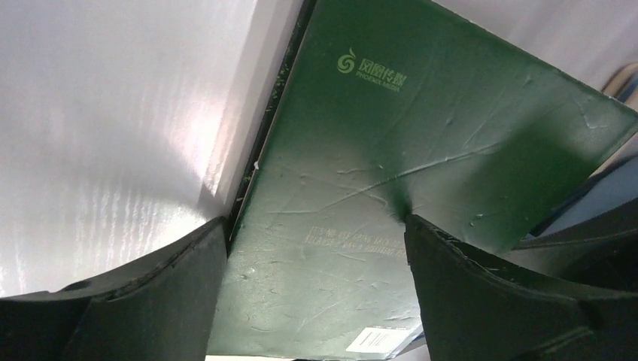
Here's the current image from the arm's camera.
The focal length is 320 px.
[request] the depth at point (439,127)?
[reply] 12.3 cm
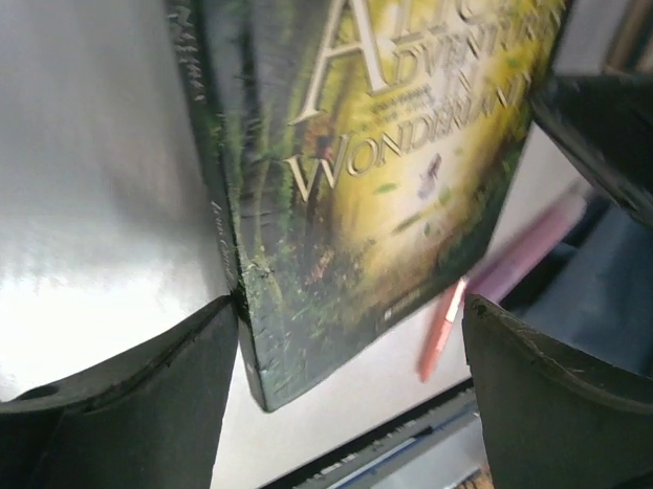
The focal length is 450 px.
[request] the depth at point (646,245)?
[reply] 33.1 cm
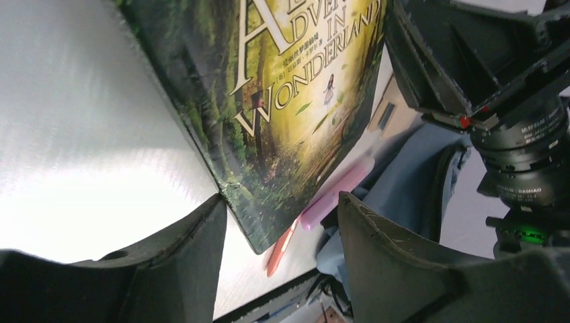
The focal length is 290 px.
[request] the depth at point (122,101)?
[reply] 11.3 cm
